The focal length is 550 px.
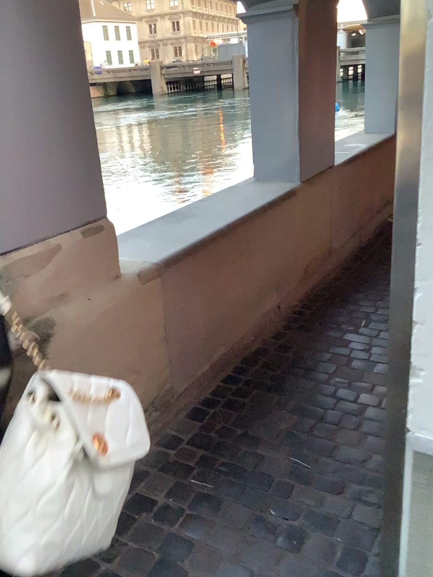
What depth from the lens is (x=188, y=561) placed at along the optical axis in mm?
1640

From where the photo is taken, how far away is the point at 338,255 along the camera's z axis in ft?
12.7

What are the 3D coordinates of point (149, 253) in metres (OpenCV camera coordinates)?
(-0.27, -0.14, 2.20)

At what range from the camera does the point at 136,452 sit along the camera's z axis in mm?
847

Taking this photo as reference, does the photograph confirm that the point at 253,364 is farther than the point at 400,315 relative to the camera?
Yes

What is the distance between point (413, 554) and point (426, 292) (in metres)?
0.55

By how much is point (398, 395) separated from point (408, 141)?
1.44ft

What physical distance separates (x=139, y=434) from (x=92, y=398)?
102mm

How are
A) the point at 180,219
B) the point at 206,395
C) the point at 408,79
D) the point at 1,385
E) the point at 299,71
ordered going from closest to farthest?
the point at 408,79
the point at 1,385
the point at 206,395
the point at 180,219
the point at 299,71

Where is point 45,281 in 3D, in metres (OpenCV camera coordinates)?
(-0.52, -0.02, 1.69)

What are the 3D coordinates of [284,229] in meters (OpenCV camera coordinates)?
(0.37, -0.32, 3.00)

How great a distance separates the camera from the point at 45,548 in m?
0.70

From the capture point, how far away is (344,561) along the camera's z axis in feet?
5.29

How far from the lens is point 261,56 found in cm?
306

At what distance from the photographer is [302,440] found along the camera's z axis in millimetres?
2131

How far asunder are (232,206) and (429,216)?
1.98 meters

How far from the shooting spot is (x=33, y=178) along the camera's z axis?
160 cm

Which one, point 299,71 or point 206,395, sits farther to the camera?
point 299,71

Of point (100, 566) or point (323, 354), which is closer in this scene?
point (100, 566)

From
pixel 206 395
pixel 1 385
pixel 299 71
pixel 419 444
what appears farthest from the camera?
pixel 299 71

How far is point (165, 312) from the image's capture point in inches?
84.8

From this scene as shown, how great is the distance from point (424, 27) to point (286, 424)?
1.71m

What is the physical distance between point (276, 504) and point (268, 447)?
294 millimetres
